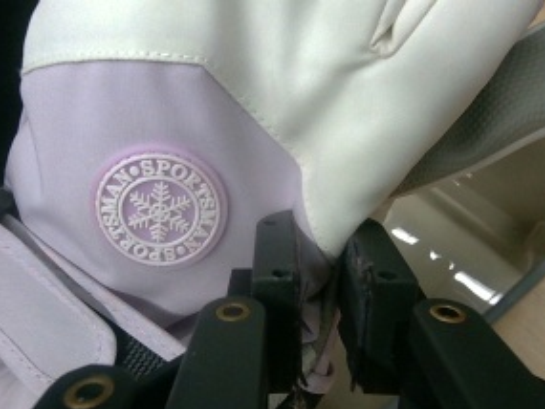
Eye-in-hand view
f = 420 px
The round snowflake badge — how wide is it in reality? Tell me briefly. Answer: Best guess: 27 mm.
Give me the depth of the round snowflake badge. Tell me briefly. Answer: Somewhere near 86 mm.
